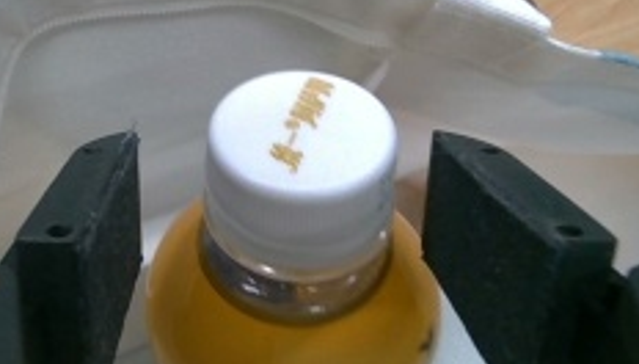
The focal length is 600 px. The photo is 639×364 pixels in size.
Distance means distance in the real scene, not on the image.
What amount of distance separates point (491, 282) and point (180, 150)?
119 mm

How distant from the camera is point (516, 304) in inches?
3.26

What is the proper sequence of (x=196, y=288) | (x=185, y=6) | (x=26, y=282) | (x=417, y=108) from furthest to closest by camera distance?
(x=417, y=108), (x=185, y=6), (x=196, y=288), (x=26, y=282)

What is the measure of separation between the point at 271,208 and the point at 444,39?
7.9 centimetres

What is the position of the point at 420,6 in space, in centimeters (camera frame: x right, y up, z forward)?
(2.2, 4.0, 13.7)

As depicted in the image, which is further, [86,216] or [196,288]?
[196,288]

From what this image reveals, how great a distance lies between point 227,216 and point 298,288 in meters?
0.018

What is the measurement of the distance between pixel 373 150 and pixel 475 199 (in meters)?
0.021

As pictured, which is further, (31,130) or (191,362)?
(31,130)

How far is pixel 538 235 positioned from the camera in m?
0.078

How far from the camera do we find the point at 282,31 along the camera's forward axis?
15.6 centimetres

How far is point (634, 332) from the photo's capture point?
0.069 metres

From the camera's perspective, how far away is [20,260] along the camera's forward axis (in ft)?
0.218

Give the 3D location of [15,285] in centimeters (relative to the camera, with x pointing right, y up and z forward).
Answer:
(-3.3, -1.1, 6.2)

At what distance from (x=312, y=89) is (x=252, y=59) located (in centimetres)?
8.9

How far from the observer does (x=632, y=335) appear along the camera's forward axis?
2.71 inches

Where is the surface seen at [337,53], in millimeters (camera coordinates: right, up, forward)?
(4, 34, 160)

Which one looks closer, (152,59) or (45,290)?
(45,290)

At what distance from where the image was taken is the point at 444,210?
0.326 ft

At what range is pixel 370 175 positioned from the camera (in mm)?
85

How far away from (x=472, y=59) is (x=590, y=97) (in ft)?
0.160

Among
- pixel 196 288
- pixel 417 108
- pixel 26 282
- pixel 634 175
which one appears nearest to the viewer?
pixel 26 282

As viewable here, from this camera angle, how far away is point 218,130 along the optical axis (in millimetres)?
78
